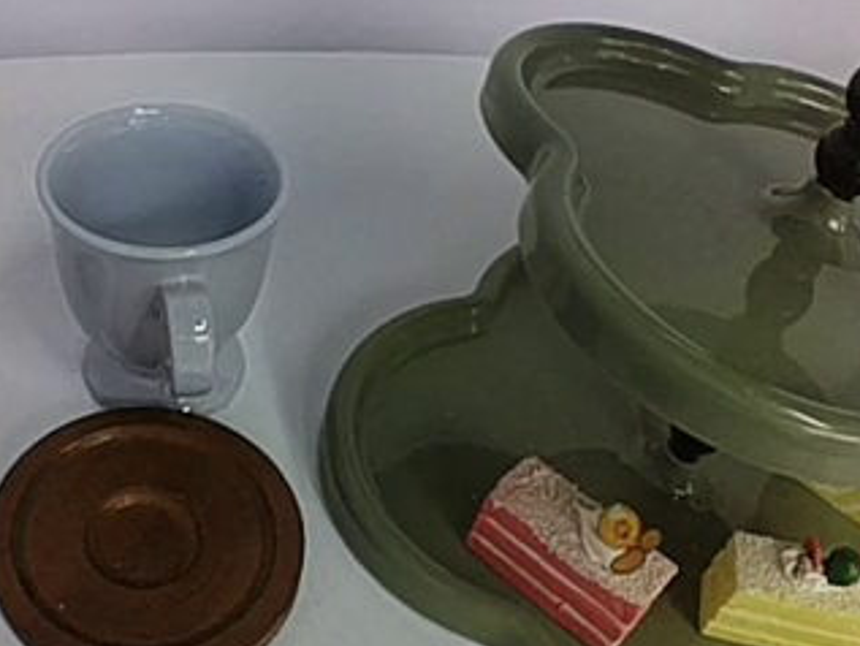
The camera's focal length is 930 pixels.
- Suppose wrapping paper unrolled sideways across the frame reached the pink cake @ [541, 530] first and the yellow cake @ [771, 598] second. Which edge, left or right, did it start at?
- Left.
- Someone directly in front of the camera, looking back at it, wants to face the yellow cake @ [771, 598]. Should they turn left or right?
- Left.
